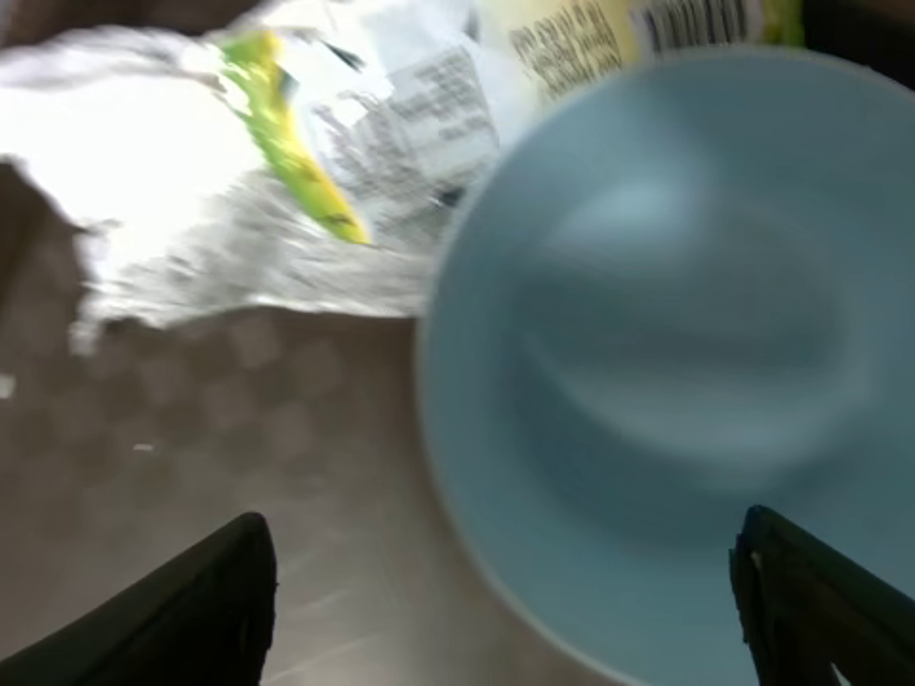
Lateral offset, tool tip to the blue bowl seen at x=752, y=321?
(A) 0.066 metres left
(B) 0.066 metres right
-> (B)
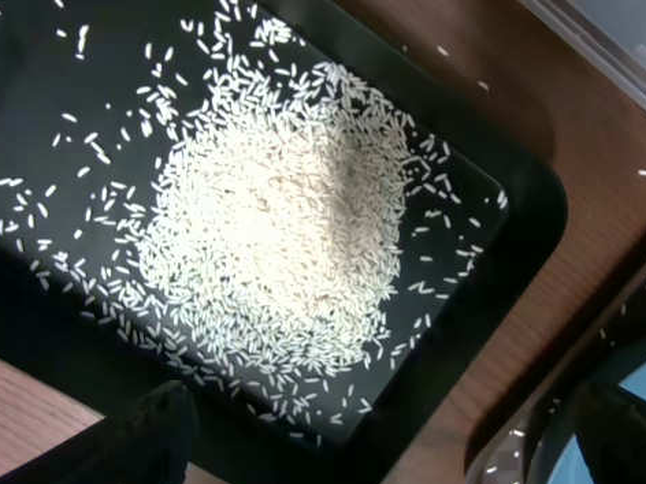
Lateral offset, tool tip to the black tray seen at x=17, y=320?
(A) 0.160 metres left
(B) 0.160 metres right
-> (A)
